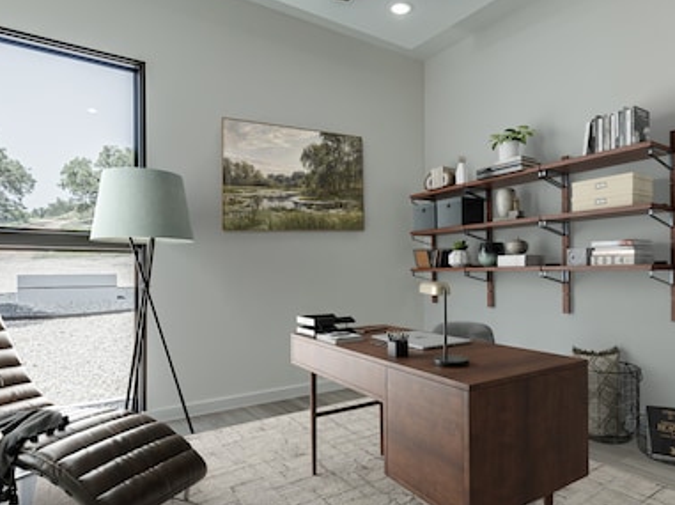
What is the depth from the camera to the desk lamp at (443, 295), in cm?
171.3
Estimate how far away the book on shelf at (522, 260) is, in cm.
364.0
